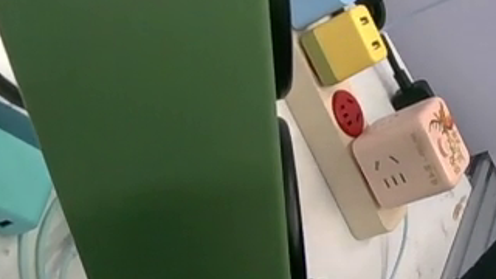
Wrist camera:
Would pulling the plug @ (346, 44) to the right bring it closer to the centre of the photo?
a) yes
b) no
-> b) no
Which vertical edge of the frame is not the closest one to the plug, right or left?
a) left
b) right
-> a) left
